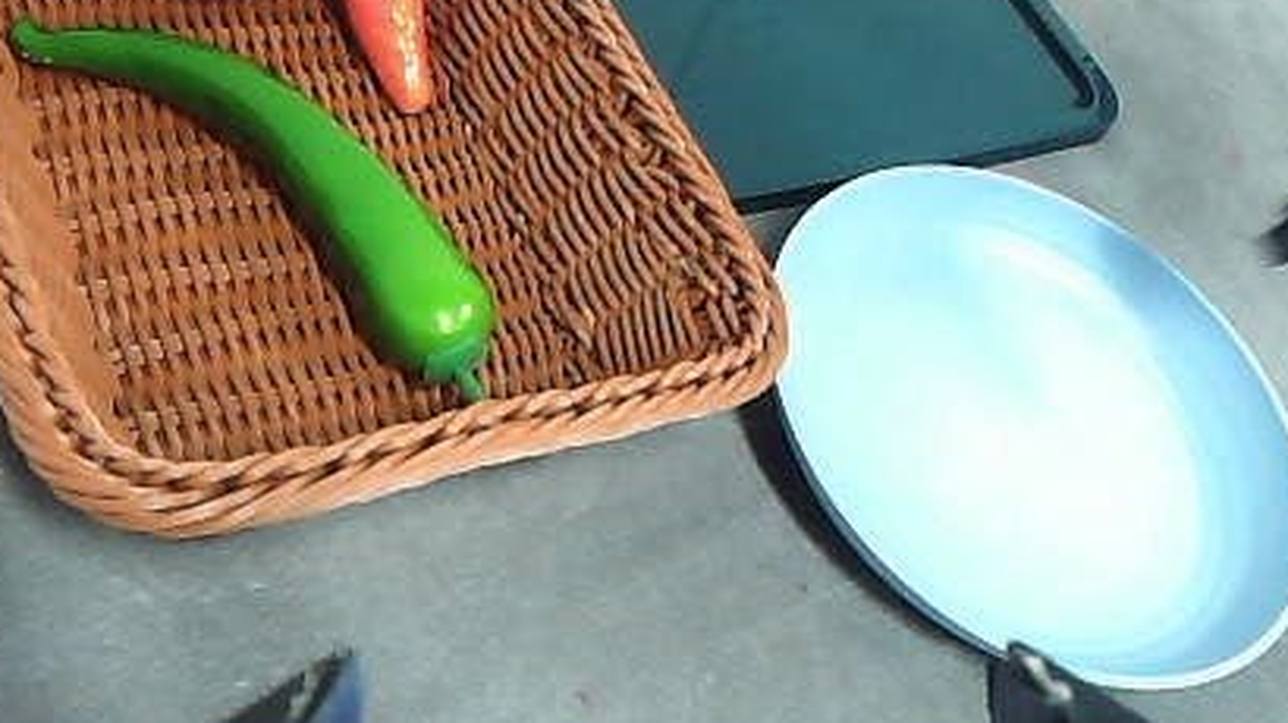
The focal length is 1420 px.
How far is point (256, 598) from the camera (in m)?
0.35
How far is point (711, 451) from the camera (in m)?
0.42
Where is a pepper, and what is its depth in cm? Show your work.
Pixel: (369, 224)
Opposite edges: (108, 29), (491, 345)
Apparent span = sqrt((491 - 108)**2 + (345 - 29)**2) = 497 px
Actual span ~ 14.2 cm
Depth = focal length * actual span / apparent span = 1420 * 14.2 / 497 = 40.6 cm
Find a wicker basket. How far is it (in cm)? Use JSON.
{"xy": [636, 315], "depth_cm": 40.3}
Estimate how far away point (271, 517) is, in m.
0.30
